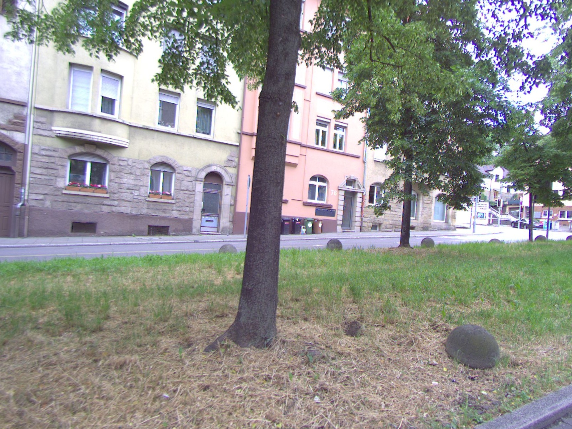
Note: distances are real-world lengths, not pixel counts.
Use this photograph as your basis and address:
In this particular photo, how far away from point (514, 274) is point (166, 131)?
50.7ft

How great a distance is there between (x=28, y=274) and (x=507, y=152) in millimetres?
17452

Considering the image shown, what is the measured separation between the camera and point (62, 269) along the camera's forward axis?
5844mm

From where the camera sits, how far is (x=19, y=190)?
47.4 ft

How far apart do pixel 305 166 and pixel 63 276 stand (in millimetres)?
16821

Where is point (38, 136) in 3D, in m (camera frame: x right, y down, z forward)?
(-10.19, -3.07, 14.72)

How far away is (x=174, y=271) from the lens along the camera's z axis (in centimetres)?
617

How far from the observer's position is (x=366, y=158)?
926 inches

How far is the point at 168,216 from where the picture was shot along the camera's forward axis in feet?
56.4

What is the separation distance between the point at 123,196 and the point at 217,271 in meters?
12.0

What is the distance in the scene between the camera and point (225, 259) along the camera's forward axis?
23.7ft

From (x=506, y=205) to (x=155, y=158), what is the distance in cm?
6620

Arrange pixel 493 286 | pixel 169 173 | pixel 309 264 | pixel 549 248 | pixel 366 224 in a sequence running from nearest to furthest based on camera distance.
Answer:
pixel 493 286 → pixel 309 264 → pixel 549 248 → pixel 169 173 → pixel 366 224

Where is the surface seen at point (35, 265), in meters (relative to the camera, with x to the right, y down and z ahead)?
(-4.26, 0.82, 6.07)

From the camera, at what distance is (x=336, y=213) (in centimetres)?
2232

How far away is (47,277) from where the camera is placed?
5.27 meters

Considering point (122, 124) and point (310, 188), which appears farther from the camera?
point (310, 188)

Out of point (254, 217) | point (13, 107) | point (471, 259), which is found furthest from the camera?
point (13, 107)

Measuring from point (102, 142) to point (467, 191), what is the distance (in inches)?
587

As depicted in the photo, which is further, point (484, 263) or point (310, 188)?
point (310, 188)

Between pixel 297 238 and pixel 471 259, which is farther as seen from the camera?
pixel 297 238

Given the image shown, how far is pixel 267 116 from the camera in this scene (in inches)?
129

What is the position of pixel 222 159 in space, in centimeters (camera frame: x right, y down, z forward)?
(-334, -276, 1856)
